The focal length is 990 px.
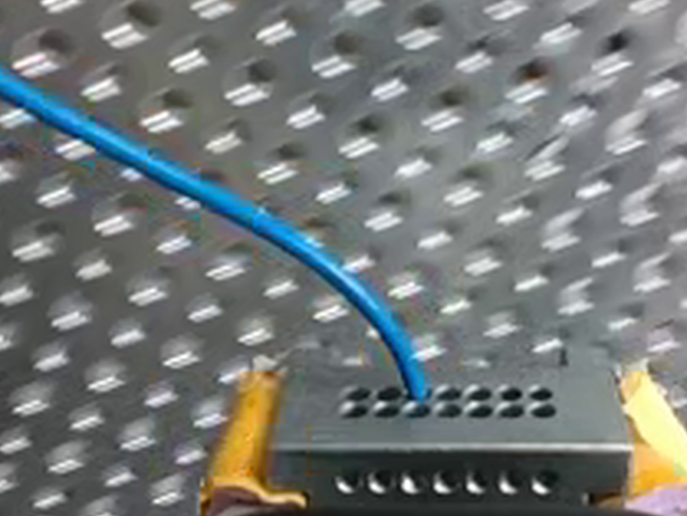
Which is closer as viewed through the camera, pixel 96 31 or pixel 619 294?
pixel 96 31

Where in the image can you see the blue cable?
(136, 159)

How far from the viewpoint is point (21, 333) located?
25.4 cm

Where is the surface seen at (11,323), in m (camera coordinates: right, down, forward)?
(-0.081, 0.016, 0.253)

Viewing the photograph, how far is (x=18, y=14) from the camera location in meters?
0.22

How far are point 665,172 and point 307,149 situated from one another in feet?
0.29

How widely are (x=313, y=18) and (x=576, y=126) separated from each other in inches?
2.60

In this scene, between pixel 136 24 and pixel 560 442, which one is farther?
pixel 136 24

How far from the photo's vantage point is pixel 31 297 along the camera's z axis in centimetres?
24.8

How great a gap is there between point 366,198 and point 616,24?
70 mm

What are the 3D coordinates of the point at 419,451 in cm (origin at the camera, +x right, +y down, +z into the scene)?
(0.9, 2.2, 11.1)

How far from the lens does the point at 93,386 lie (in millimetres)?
261

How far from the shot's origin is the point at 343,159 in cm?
23.3

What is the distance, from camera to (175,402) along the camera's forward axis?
264 mm

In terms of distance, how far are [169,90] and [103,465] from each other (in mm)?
107

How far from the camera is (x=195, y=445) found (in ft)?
0.89

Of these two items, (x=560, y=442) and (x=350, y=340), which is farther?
(x=350, y=340)

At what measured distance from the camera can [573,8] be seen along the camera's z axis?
0.22 meters

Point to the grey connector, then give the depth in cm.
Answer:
(451,428), 11.4 cm
